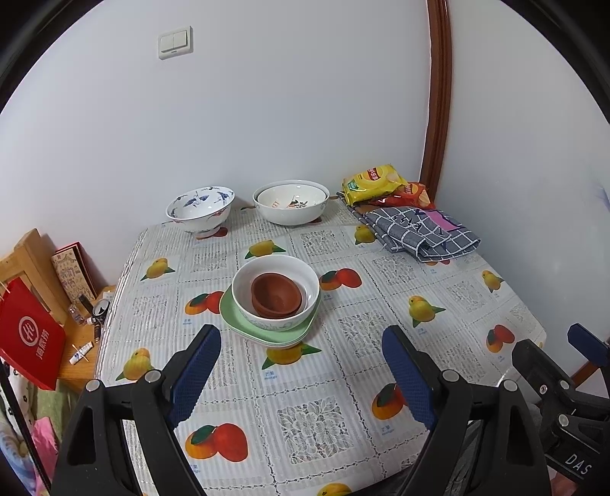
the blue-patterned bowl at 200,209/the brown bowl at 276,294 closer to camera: brown bowl
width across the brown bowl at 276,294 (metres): 0.07
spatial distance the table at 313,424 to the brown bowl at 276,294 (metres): 0.19
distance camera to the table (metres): 0.24
